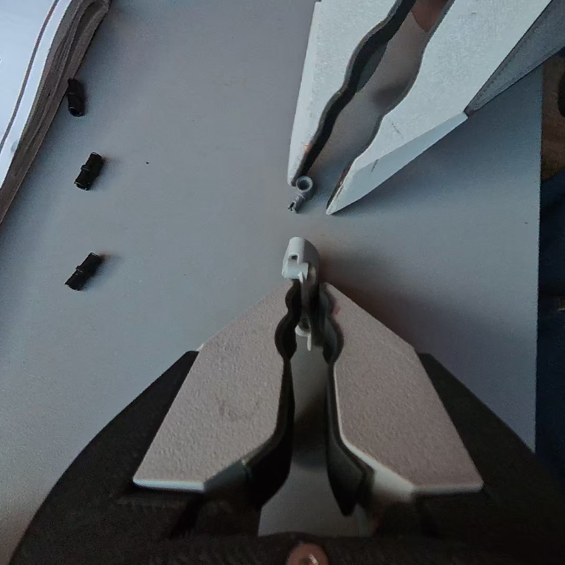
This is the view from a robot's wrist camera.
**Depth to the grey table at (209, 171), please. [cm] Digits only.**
17.1

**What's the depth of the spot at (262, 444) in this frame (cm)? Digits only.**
6.8

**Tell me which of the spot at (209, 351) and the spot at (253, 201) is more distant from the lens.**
spot at (253, 201)

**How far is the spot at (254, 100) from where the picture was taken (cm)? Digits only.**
18.6

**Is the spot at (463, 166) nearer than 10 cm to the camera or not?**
nope

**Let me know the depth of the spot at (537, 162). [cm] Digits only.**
18.7

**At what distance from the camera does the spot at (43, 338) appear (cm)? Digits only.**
14.1

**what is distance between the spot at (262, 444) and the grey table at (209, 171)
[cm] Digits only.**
13.4

